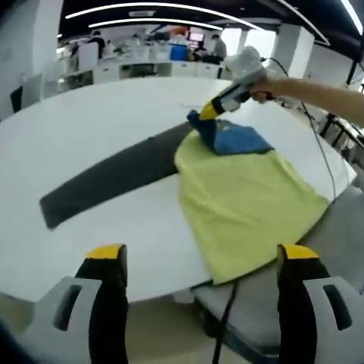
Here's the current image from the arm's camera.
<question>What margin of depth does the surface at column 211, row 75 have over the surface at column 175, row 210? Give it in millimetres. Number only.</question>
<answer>1899</answer>
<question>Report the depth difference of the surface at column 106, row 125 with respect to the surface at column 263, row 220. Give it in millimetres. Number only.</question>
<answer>187</answer>
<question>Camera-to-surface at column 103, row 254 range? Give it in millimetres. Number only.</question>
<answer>92</answer>
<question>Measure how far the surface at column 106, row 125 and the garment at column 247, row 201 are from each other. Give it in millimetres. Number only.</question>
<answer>470</answer>
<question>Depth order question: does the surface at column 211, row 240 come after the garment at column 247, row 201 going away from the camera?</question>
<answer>No.</answer>
